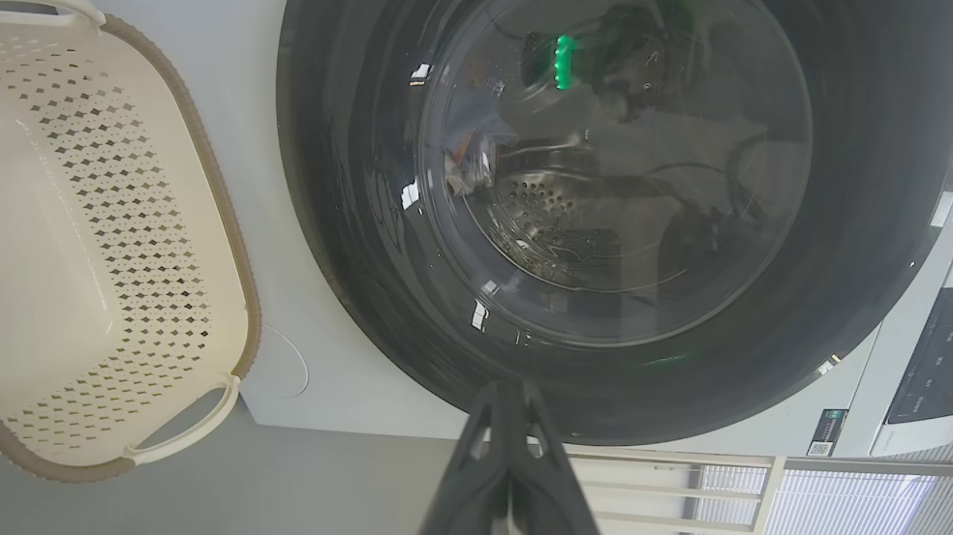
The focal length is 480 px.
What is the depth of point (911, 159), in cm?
27.7
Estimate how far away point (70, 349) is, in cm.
39.2
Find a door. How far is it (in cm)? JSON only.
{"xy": [357, 214], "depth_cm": 35.7}
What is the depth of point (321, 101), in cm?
32.7
